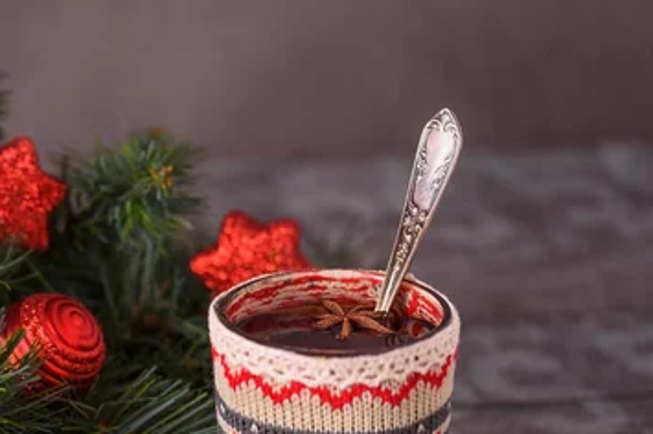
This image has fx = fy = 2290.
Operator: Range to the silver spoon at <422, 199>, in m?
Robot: 0.740
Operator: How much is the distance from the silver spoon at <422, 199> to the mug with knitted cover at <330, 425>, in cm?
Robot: 8.6
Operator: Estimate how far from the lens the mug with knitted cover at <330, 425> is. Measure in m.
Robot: 0.707
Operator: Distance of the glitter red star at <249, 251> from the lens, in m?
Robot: 0.811
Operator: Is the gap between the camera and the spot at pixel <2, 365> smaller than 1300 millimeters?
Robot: yep
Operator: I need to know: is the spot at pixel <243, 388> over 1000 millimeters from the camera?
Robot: nope
